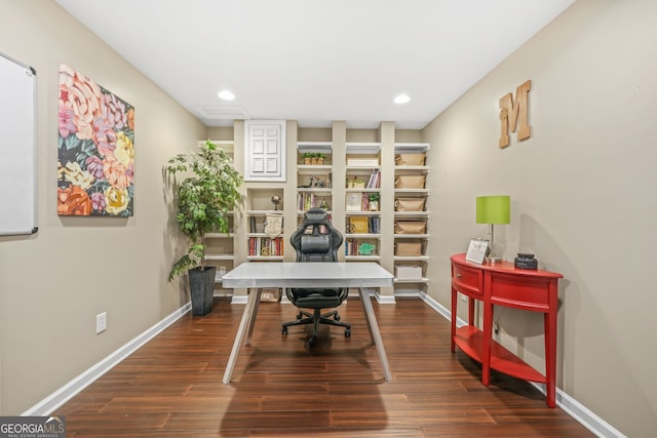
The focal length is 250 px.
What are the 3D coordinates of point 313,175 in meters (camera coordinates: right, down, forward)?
(-0.23, -0.68, 3.91)

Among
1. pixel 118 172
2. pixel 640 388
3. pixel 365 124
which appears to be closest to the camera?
pixel 640 388

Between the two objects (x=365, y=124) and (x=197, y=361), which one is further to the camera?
(x=365, y=124)

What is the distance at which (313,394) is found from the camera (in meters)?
1.74

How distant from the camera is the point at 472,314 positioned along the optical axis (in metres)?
2.38

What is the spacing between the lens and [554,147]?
5.60 feet

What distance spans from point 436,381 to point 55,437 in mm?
2416

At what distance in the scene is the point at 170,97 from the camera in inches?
113

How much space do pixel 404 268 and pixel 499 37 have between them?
2775 mm

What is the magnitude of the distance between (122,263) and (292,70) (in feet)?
7.53

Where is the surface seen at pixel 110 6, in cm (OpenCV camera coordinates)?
(-144, -140, 163)

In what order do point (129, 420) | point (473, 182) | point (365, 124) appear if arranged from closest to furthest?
1. point (129, 420)
2. point (473, 182)
3. point (365, 124)

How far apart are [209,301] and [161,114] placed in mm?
2263

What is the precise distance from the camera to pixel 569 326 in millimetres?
1582

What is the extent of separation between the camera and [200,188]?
9.61ft

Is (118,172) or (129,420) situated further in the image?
(118,172)

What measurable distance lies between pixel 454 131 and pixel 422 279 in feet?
6.71

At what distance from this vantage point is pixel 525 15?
1675 millimetres

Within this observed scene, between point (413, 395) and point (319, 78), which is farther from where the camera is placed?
point (319, 78)

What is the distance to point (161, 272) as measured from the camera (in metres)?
2.73

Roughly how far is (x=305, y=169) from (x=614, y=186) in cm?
315

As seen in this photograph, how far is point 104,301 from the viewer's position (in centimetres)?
198

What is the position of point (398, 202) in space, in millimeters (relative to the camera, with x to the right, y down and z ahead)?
(1041, -243, 3674)
